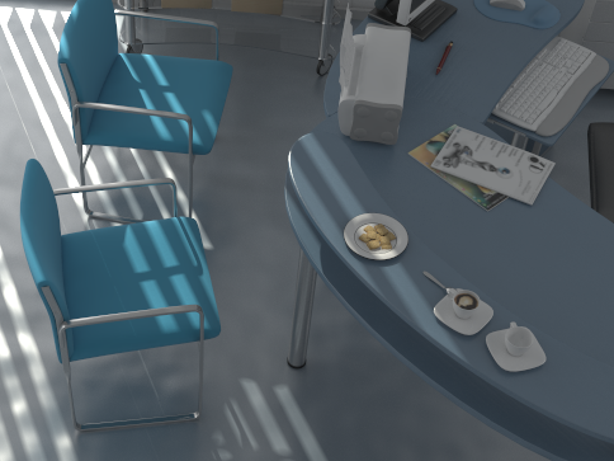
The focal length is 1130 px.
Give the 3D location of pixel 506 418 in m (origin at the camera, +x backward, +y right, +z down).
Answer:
(-2.68, 0.46, 0.44)

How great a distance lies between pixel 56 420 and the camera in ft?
11.3

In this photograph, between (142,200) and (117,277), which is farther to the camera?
(142,200)

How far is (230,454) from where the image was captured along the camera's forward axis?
135 inches

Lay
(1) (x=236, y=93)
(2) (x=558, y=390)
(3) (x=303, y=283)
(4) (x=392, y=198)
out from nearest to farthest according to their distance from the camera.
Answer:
(2) (x=558, y=390) < (4) (x=392, y=198) < (3) (x=303, y=283) < (1) (x=236, y=93)

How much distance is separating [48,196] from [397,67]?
1.09 m

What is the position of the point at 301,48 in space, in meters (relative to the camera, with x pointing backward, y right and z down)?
(-4.64, -0.03, -0.74)

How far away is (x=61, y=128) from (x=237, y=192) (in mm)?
772

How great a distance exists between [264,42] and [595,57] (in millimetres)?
1441

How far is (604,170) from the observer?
12.4 feet

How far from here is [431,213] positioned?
313 cm

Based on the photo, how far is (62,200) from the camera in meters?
4.12

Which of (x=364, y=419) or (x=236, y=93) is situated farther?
(x=236, y=93)

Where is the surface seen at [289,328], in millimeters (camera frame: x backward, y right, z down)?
(-3784, -59, 328)

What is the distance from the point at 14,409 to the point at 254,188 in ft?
4.18

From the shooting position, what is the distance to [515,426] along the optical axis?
105 inches

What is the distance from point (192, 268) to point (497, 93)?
107 cm

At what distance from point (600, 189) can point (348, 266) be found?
1.26 m

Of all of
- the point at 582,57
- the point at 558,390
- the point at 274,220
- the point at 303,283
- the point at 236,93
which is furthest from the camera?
the point at 236,93

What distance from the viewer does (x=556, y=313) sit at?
292 centimetres

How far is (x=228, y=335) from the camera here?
3740mm

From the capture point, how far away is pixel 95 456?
3.37 meters
